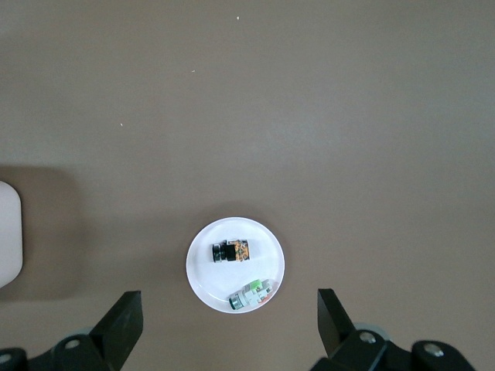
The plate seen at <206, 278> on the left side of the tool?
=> Yes
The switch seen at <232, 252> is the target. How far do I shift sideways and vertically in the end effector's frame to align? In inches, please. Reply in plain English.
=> Move 0.6 inches left and 4.1 inches down.
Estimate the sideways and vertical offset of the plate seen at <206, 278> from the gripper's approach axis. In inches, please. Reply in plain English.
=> Shift 2.7 inches left and 6.5 inches down.
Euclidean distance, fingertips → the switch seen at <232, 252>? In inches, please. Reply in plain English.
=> My estimate: 15.2 inches.
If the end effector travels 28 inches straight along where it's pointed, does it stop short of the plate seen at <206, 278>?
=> No
